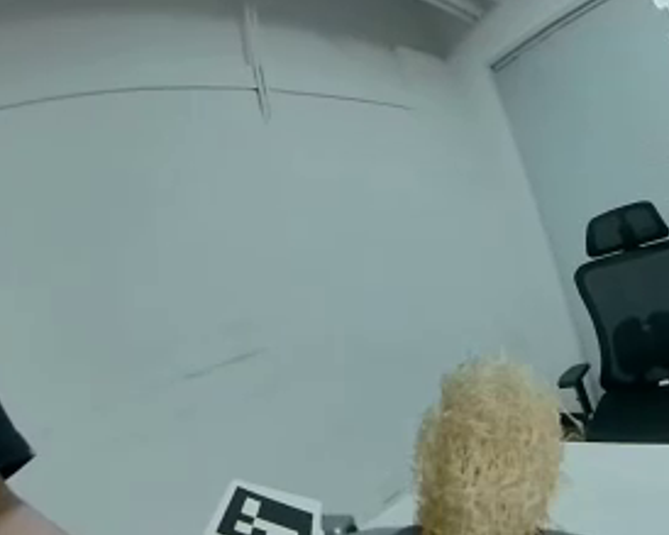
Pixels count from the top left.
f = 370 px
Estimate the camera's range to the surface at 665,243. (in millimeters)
around 1079 mm
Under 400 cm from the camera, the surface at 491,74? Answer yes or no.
yes
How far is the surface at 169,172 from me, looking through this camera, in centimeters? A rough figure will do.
around 147 cm
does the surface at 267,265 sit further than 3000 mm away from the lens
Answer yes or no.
no
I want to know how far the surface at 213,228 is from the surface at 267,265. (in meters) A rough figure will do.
around 0.24 m
